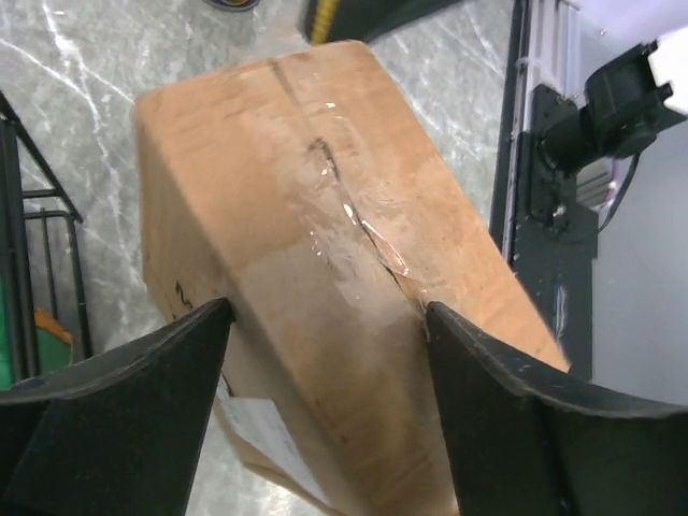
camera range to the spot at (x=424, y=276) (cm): 14.9
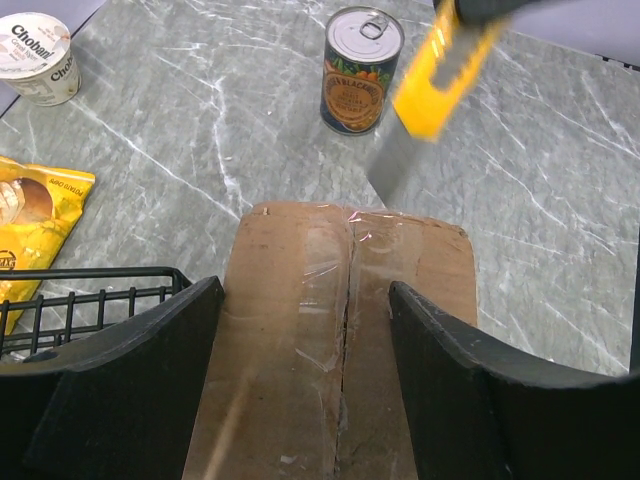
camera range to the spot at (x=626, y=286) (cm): 39.8
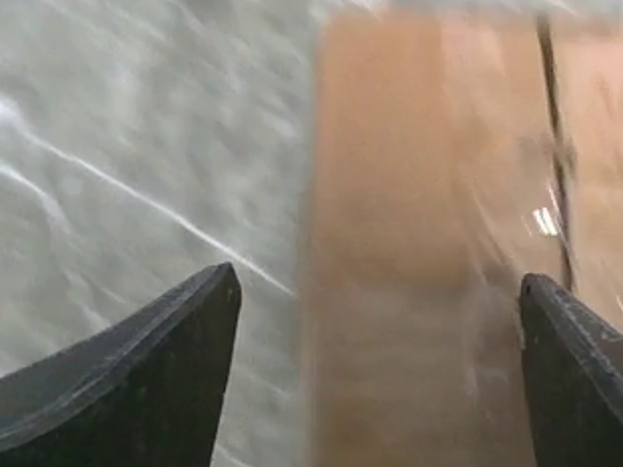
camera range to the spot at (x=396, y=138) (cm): 16.4
